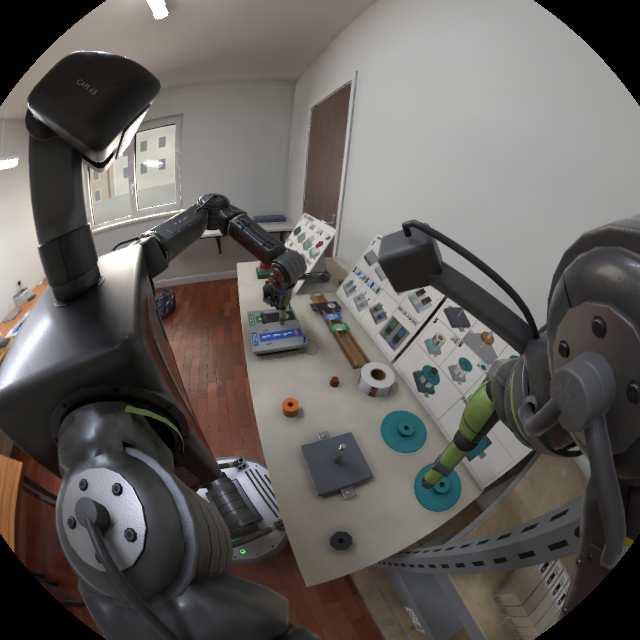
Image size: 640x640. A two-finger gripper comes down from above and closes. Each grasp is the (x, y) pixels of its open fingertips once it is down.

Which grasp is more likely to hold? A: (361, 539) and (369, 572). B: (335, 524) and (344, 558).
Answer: B

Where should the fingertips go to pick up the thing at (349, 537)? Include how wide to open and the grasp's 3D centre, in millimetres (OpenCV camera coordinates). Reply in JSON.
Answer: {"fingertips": [[338, 527], [341, 555]], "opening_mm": 55, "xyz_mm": [33, 369, 260]}

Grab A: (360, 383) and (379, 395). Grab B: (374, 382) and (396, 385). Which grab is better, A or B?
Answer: B

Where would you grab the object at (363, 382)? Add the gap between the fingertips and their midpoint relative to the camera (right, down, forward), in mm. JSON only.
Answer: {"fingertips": [[357, 375], [381, 398]], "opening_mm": 90, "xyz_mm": [122, 167, 556]}

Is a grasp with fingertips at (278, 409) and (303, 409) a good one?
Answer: Yes

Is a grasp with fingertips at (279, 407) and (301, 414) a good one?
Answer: Yes

